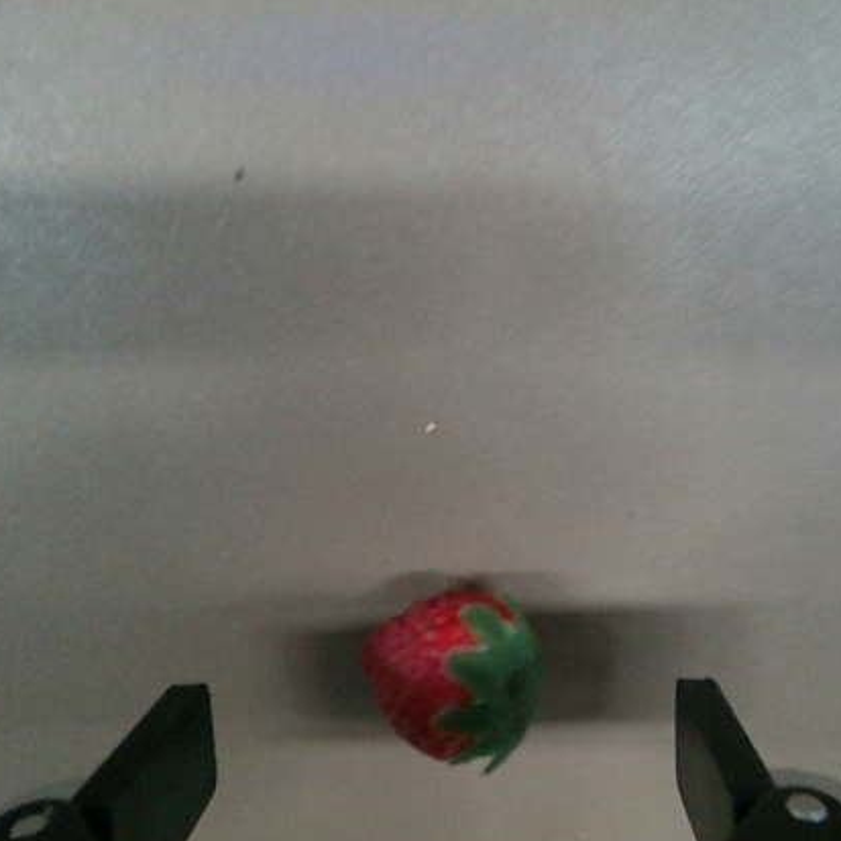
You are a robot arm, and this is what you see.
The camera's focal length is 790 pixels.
Ignore everything else; how wide is the small red strawberry located at 455,664 (centimetres)? Digits only. -> 3.1
How far off is the small red strawberry located at 455,664 from whoever took this picture (centimetres)? Digits only. -> 14.5
